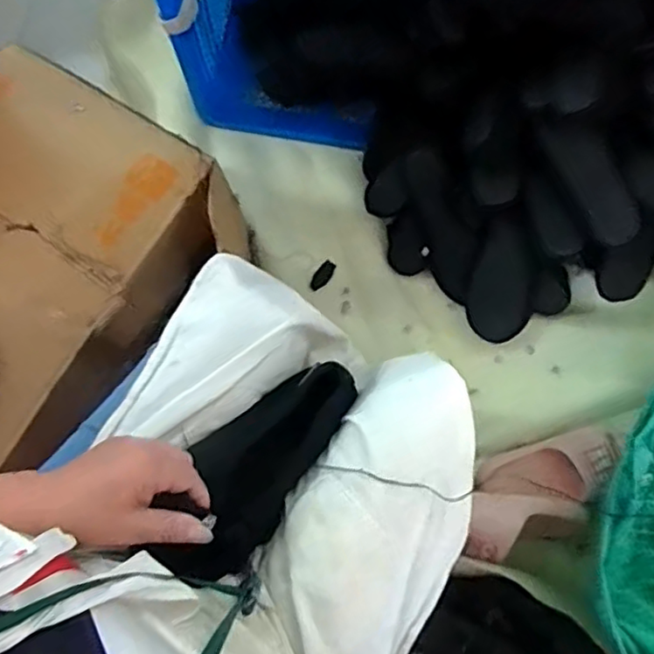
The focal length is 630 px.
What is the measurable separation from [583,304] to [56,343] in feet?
2.55

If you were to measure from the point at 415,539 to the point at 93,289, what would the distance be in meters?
0.47

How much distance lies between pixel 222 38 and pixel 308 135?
0.20 metres

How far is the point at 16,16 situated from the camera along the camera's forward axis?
3.736ft

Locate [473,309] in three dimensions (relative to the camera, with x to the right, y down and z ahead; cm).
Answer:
(22.7, -2.6, 98.3)

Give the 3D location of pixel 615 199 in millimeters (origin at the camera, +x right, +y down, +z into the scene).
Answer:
(383, -169, 840)

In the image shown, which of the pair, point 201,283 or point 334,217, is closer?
point 201,283

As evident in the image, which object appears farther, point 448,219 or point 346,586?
point 448,219

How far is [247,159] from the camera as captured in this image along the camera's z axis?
41.73 inches

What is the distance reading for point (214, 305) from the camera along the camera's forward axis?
576 mm

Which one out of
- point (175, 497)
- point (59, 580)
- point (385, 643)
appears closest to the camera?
point (59, 580)

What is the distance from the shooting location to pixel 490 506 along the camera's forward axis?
2.871 ft

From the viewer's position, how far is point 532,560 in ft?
3.10

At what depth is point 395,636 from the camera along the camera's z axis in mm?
558

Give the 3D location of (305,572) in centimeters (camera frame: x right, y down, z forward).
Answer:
(-1.8, 20.7, 53.5)

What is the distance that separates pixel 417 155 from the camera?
0.95 meters

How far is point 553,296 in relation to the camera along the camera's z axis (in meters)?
0.94

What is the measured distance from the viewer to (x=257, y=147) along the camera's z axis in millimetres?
1069

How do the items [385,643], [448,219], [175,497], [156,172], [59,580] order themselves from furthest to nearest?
[448,219]
[156,172]
[385,643]
[175,497]
[59,580]

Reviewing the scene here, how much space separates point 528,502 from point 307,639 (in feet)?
1.58

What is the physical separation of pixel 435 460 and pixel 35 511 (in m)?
0.33

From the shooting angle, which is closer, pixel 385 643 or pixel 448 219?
pixel 385 643

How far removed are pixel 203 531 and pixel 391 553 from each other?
0.548 ft
